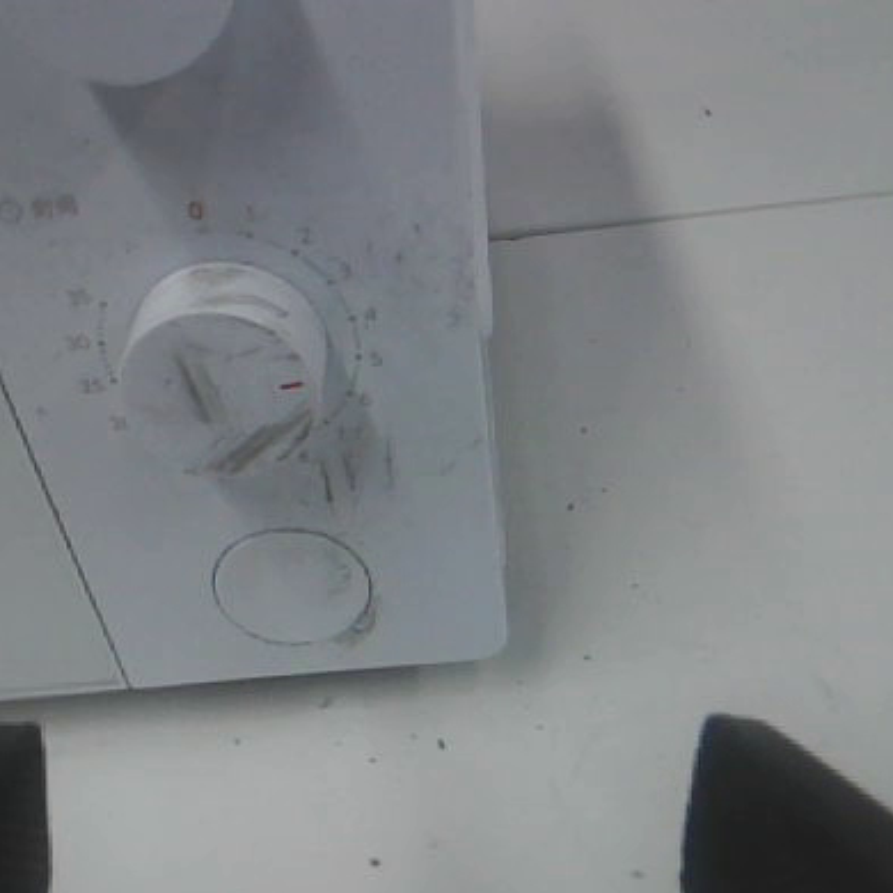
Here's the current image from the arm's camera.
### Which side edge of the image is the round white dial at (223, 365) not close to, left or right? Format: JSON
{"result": "right"}

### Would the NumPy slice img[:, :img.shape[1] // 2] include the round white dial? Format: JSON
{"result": "yes"}

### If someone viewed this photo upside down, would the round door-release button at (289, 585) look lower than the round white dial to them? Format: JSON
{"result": "no"}

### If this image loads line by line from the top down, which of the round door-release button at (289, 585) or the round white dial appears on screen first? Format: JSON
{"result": "the round white dial"}

